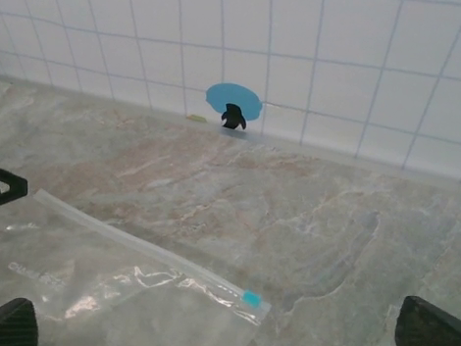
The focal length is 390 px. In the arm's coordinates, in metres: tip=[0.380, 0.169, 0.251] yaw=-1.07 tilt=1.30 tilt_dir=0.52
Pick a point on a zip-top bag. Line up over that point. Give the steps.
Zip-top bag: pixel (116, 281)
Going straight down, the gripper lands: below the image
Error right in the image ≈ -0.115 m
Error up in the image ≈ 0.173 m
Image right, in the arm's axes = (cos(yaw), sin(yaw)) = (cos(-1.07), sin(-1.07)) = (0.480, -0.877)
Image up, in the arm's axes = (-sin(yaw), cos(yaw)) = (0.877, 0.480)
Move = error right · image right + error up · image up = -0.115 · (0.480, -0.877) + 0.173 · (0.877, 0.480) = (0.097, 0.184) m
Target = tip + move = (0.380, 0.169) + (0.097, 0.184) = (0.477, 0.353) m
Length of the move = √(0.097² + 0.184²) = 0.208 m
Lined up already (within 0.02 m)? 0.208 ≥ 0.02, so no
